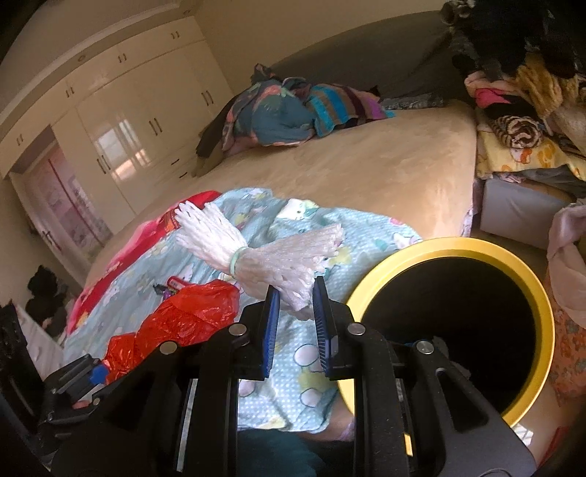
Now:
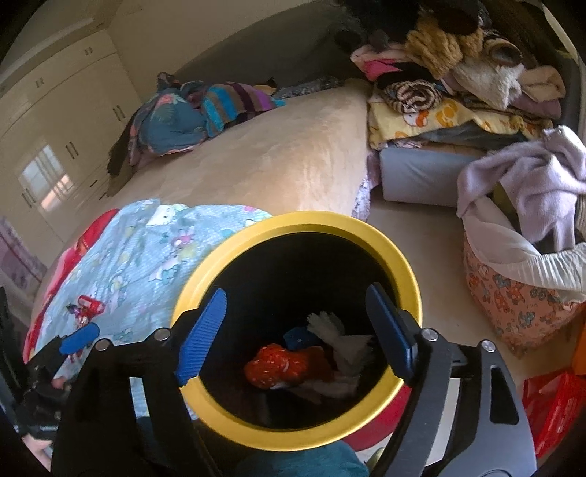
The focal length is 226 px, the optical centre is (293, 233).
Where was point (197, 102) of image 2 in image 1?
[301, 99]
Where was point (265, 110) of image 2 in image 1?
[376, 119]
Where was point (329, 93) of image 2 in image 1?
[438, 112]
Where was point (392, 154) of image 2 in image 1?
[496, 186]
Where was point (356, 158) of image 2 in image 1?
[468, 185]
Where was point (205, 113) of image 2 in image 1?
[313, 112]
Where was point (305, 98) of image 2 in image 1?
[415, 113]
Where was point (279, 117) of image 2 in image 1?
[395, 130]
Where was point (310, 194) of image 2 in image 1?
[441, 216]
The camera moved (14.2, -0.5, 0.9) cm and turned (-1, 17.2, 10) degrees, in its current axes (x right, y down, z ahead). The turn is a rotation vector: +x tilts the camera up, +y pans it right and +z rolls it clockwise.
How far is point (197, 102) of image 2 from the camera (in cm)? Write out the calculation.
Match in image 1: (301, 99)
Lens distortion: too large to triangulate
Depth by eye ≈ 102.8 cm
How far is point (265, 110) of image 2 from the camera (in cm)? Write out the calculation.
Match in image 1: (376, 119)
Lens distortion: too large to triangulate
Depth by eye ≈ 97.9 cm
